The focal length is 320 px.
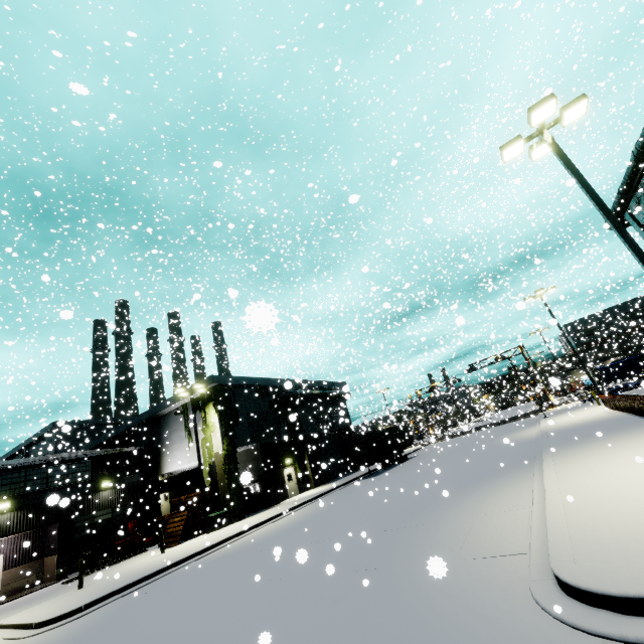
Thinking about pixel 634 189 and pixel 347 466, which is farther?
pixel 347 466

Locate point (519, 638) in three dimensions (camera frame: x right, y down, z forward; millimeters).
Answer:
(2450, 3922, 3990)

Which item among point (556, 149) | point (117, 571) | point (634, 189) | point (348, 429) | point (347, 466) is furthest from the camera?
point (348, 429)

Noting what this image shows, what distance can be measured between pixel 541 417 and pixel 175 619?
3620cm

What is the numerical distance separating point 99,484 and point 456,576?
28.7m

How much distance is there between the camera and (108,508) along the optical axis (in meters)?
25.1

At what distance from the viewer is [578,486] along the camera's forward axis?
8141mm

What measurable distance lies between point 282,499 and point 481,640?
2633 cm

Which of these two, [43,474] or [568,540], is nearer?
[568,540]

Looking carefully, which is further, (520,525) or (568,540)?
(520,525)

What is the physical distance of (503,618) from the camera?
14.6 feet

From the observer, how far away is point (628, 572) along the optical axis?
13.7 feet

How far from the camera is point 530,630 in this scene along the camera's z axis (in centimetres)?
407

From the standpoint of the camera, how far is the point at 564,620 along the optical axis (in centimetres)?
401

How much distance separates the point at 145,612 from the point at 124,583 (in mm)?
5276

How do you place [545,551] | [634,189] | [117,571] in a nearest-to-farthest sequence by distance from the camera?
[545,551]
[117,571]
[634,189]

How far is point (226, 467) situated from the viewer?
938 inches

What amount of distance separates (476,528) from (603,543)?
3.60 m

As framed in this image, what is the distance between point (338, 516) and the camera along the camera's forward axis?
1513 centimetres

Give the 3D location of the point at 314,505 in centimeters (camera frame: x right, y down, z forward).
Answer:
(-50, 1213, 2127)

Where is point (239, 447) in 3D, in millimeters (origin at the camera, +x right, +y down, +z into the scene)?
(-6618, 10110, 25984)

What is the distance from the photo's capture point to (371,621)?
212 inches

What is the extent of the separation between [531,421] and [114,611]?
129 ft
